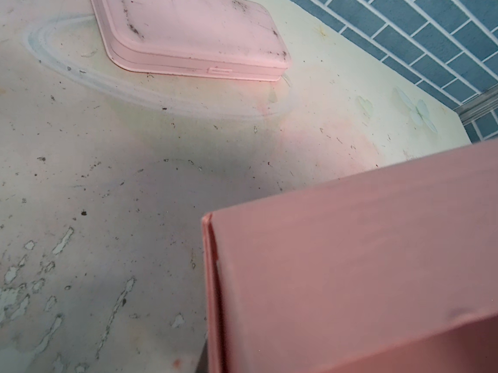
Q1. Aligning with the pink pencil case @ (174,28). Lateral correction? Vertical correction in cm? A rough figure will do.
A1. 4cm to the left / 8cm up

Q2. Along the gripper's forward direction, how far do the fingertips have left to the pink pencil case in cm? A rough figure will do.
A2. 22cm

